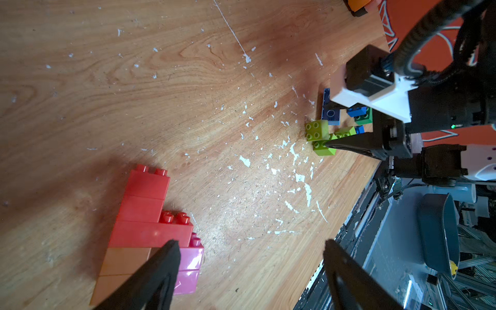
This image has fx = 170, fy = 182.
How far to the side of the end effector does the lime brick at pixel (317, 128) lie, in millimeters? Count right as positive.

113

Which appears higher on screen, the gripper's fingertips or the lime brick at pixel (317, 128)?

the lime brick at pixel (317, 128)

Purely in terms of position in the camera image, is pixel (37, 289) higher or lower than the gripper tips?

lower

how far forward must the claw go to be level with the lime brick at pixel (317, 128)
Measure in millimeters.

213

